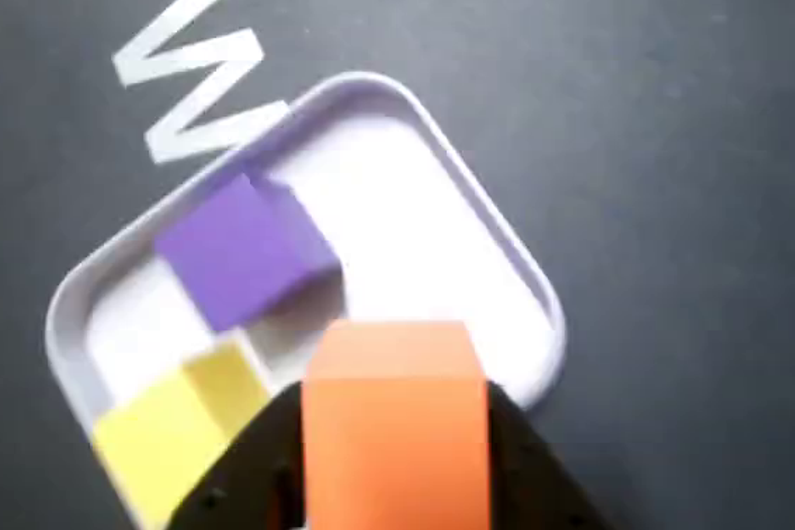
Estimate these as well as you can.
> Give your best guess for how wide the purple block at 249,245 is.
roughly 3.5 centimeters
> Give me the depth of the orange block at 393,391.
roughly 8.1 centimeters
